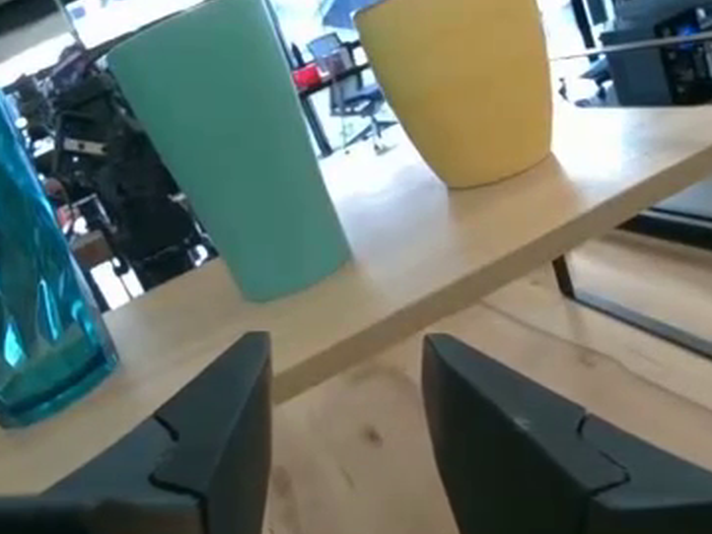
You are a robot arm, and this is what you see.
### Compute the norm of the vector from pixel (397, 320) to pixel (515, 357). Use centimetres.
24.2

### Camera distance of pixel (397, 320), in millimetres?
232

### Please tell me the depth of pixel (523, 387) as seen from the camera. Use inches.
3.4

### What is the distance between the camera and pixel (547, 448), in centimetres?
7.1

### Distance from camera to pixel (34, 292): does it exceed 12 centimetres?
yes

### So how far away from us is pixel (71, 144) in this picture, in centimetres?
52.4

